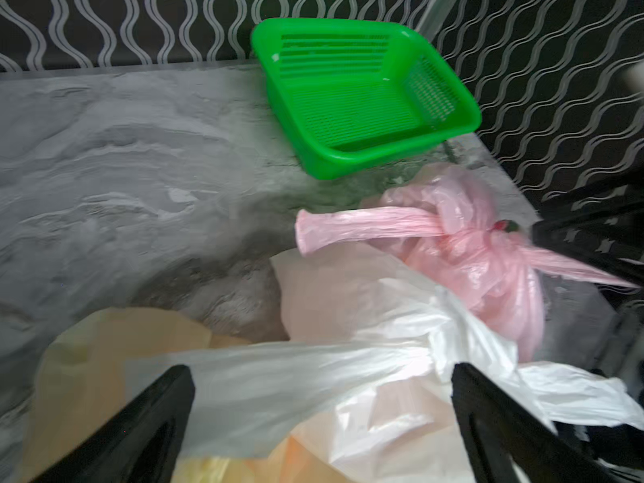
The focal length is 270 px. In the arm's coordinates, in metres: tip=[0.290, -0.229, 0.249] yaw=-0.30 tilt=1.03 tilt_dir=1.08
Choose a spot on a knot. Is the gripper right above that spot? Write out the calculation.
Knot: at (461, 228)
Going straight down, the gripper lands at: (260, 392)
Error right in the picture ≈ 0.153 m
Error up in the picture ≈ 0.123 m
Picture right, in the arm's axes = (cos(yaw), sin(yaw)) = (cos(-0.30), sin(-0.30)) = (0.955, -0.296)
Picture up, in the arm's axes = (-sin(yaw), cos(yaw)) = (0.296, 0.955)
Move = error right × picture right + error up × picture up = 0.153 × (0.955, -0.296) + 0.123 × (0.296, 0.955) = (0.183, 0.072) m
Goal = tip + move = (0.290, -0.229) + (0.183, 0.072) = (0.473, -0.157) m
Distance to move = √(0.183² + 0.072²) = 0.197 m
Lined up (within 0.02 m)? 0.197 ≥ 0.02, so no
